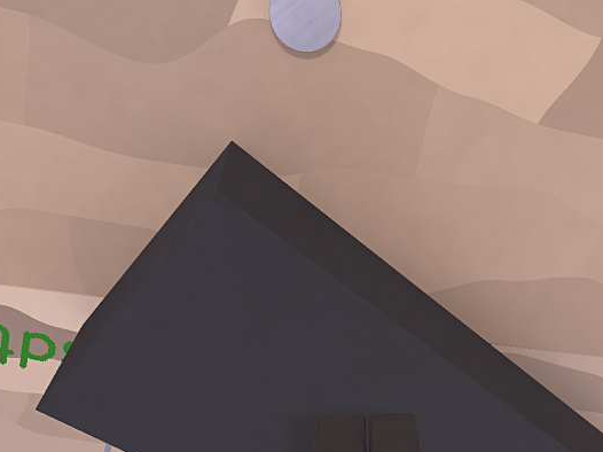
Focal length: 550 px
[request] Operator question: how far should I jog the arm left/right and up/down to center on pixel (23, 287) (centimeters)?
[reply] left: 10.7 cm, up: 0.4 cm
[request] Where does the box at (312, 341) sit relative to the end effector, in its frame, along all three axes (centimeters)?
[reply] left: 1.4 cm, up: 0.3 cm, forward: 3.1 cm
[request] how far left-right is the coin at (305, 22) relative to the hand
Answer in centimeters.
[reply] left: 1.6 cm
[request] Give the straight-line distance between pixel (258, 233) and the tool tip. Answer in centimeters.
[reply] 5.0 cm
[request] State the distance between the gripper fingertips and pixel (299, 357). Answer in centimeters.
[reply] 3.6 cm
